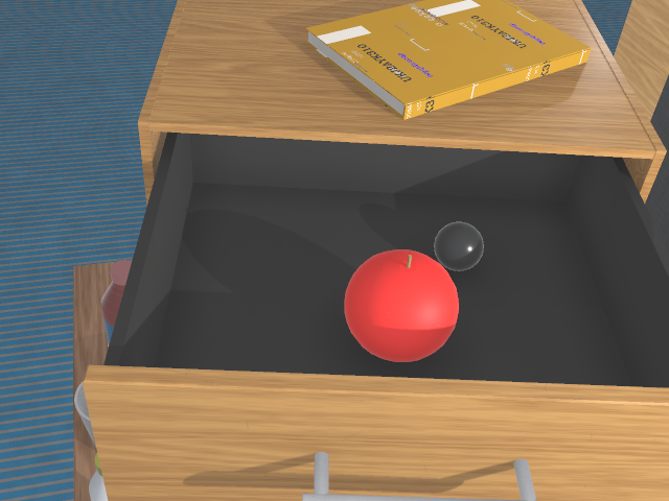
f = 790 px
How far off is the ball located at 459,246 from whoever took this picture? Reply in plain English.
Its depth is about 0.621 meters.
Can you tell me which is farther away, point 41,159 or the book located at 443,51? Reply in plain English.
Point 41,159 is the more distant one.
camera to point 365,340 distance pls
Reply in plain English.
Roughly 0.541 meters.
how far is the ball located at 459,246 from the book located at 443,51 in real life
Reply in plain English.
About 0.161 meters.
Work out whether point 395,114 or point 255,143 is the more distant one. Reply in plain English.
It would be point 255,143.
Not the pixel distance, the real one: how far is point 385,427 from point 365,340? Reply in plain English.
I'd say 0.122 meters.
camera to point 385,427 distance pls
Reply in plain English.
About 0.424 meters from the camera.
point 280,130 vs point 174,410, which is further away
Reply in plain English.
Point 280,130, it's more distant.
